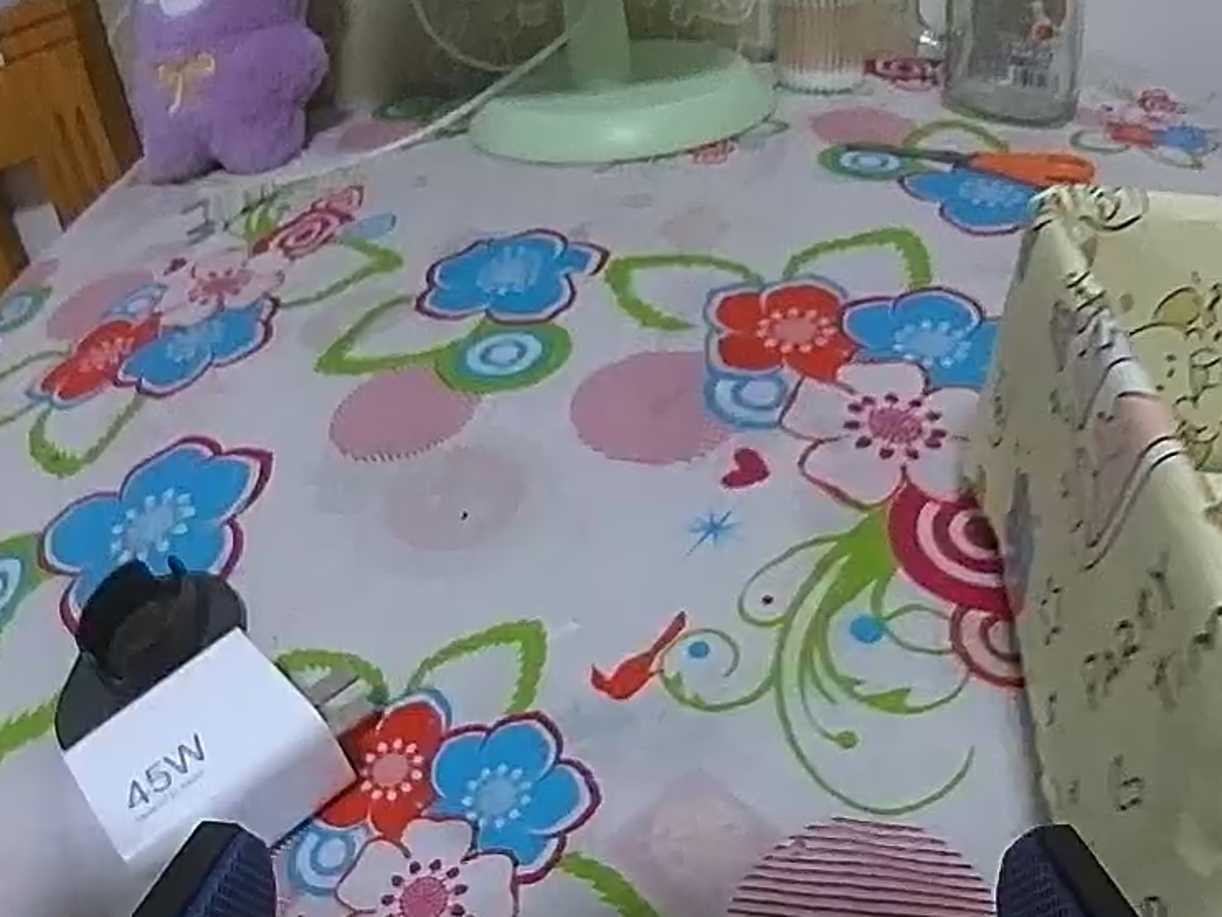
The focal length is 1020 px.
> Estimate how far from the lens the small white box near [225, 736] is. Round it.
0.21 m
